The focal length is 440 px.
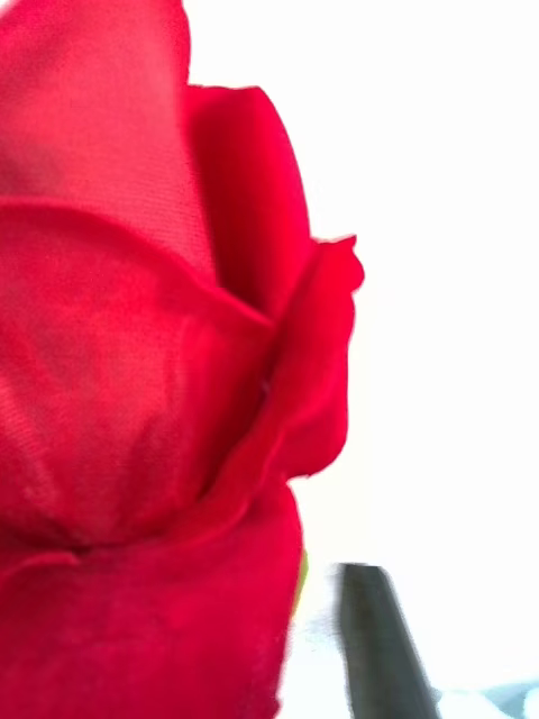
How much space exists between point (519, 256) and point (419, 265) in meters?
0.019

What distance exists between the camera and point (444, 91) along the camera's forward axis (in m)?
0.078

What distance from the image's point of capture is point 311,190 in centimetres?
8.3

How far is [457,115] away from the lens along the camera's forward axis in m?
0.079

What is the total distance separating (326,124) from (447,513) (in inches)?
3.29

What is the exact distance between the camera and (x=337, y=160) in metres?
0.082

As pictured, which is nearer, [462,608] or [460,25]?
[460,25]

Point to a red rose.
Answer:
(146, 371)

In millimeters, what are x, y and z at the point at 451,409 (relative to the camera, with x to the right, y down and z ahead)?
(38, 10, 91)

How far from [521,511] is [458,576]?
0.020 metres

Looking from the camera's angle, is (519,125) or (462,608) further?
(462,608)

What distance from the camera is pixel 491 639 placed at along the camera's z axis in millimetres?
101

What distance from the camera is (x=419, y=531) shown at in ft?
0.317

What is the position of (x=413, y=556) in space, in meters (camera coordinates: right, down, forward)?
(0.033, 0.044, 0.098)

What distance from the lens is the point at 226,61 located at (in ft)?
0.261

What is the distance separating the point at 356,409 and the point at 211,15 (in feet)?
0.259

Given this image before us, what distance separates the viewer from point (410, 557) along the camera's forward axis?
98 mm
